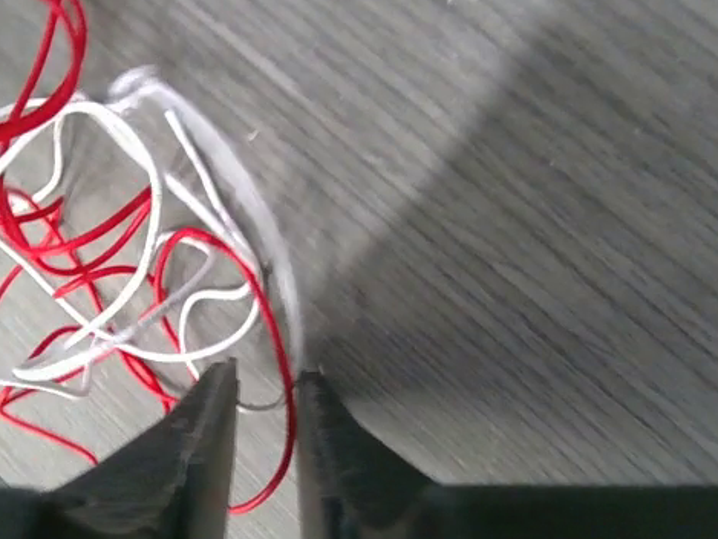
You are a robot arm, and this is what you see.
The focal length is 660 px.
How far into the scene is the spot at pixel [355, 144], counting from the camera?
Around 4.6 inches.

Tell me the distance from the viewpoint to the spot at pixel [588, 418].
Around 4.7 inches.

Does the spot at pixel [426, 401] appear closer to the camera than the spot at pixel [94, 276] in this picture?
Yep.

